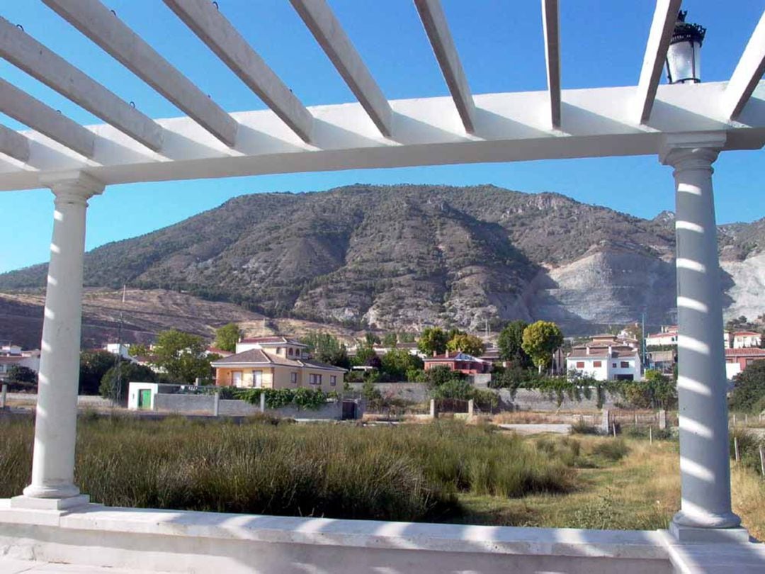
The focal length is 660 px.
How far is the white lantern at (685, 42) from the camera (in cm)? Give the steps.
Edges: (686, 10), (678, 83)
Actual size ≈ 38.5 cm
Size in the image = √((686 - 678)² + (83 - 10)²) = 73 px
Distance from the camera = focal length · actual size / size in the image = 660 · 38.5 / 73 = 348.1 cm
